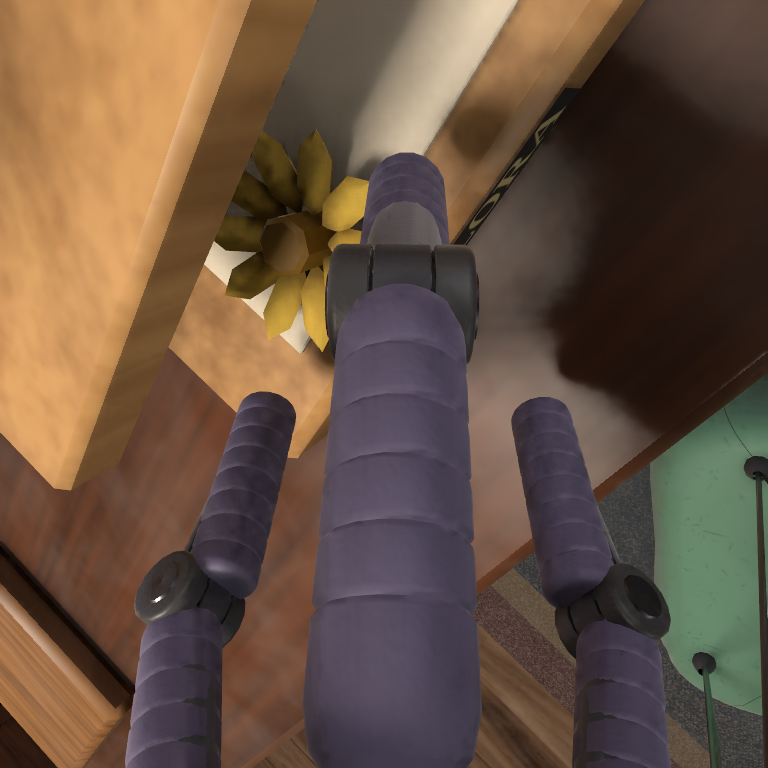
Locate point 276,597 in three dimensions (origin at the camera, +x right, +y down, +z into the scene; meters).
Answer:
(-0.045, 0.089, 0.264)

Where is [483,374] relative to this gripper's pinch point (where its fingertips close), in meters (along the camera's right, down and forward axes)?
(0.024, -0.002, 0.046)

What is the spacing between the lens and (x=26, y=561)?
36.6cm

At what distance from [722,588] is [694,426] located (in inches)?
29.01

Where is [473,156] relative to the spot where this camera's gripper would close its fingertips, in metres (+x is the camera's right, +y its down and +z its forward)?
(0.015, -0.047, 0.000)

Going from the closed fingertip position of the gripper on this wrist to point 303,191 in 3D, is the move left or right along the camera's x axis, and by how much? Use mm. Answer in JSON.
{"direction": "left", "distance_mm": 22}

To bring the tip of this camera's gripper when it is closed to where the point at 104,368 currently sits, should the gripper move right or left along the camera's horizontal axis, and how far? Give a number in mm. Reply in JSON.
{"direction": "left", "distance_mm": 47}

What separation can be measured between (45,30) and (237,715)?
0.318m

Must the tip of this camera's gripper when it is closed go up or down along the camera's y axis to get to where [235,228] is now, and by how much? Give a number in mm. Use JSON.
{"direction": "up", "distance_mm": 37}

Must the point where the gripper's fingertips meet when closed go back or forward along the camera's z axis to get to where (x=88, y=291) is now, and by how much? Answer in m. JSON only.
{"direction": "back", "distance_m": 0.042}

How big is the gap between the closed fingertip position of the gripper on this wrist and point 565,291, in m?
0.054

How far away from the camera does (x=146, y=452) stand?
0.270 metres

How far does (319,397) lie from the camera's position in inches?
7.02

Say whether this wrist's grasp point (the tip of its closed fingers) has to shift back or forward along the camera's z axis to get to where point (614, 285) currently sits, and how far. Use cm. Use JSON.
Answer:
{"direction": "forward", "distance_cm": 2.0}

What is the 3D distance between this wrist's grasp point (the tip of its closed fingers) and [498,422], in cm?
5.9

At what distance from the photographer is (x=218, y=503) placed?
0.125m

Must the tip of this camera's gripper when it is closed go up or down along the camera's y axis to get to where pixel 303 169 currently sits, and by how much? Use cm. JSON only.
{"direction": "up", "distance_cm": 4.6}

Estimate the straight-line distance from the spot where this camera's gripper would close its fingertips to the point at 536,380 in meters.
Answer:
0.054

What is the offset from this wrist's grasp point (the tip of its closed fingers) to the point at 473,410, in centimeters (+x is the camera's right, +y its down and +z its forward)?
(2.2, 0.9, 5.2)
